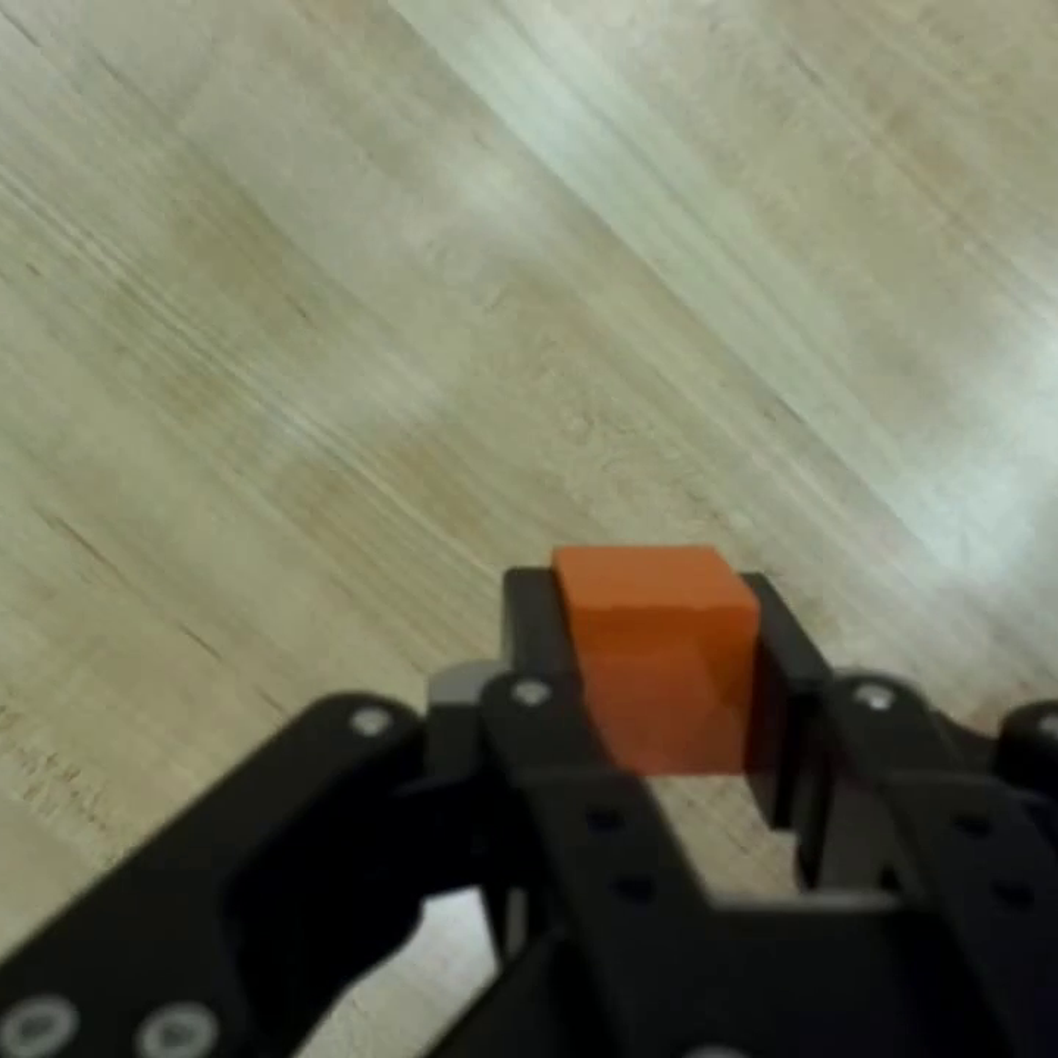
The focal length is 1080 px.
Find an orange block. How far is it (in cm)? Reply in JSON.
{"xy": [659, 600], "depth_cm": 15.3}
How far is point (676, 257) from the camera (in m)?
0.26
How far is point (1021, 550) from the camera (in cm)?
27.7
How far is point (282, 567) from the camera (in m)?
0.27
